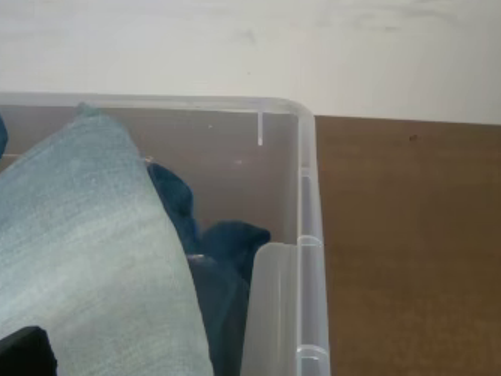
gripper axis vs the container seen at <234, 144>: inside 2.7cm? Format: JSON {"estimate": false}
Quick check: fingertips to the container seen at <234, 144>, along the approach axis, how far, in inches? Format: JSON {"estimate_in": 8.9}
